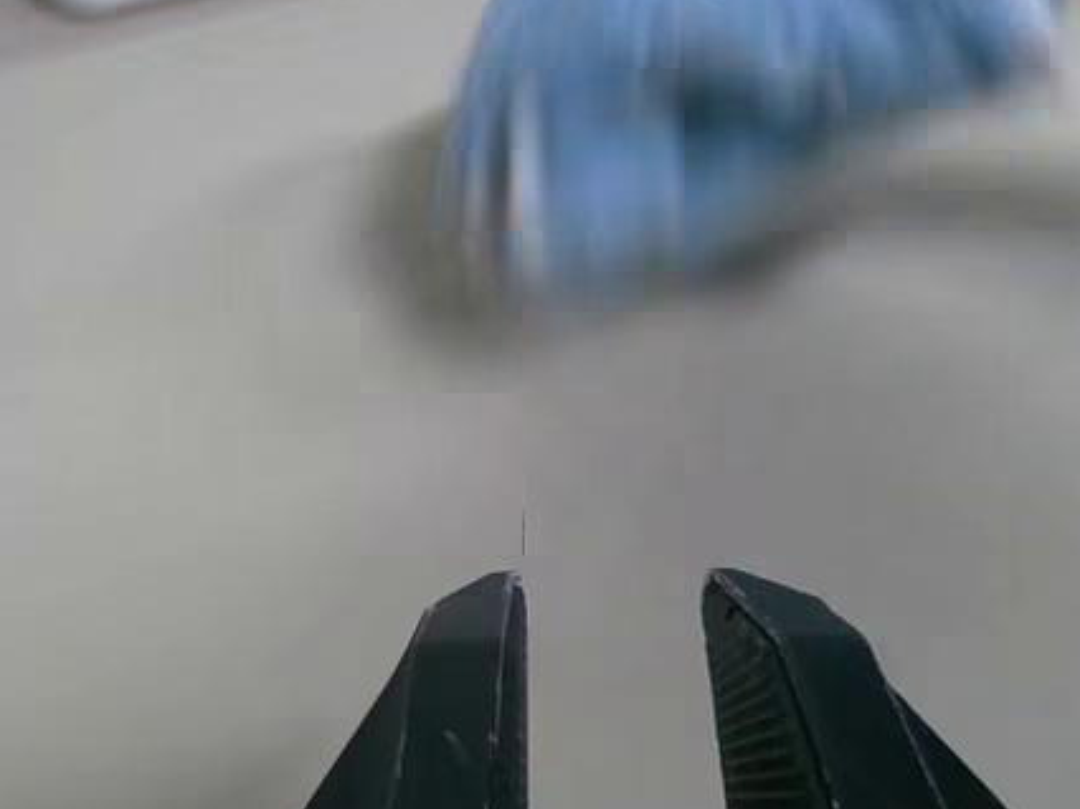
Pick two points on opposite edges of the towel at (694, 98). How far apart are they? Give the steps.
Physical size ≈ 13.1 cm
Opposite edges: (455, 98), (967, 98)
Size in pixels = 967 − 455 = 512 px
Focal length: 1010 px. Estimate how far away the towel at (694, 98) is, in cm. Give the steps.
Depth = focal length × physical size ÷ size in pixels = 1010 × 13.1 ÷ 512 = 25.8 cm
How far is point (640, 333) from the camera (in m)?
0.25
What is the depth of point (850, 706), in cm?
7.1
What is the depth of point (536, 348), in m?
0.24
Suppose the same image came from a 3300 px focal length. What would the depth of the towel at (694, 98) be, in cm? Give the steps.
Depth = focal length × physical size ÷ size in pixels = 3300 × 13.1 ÷ 512 = 84.4 cm
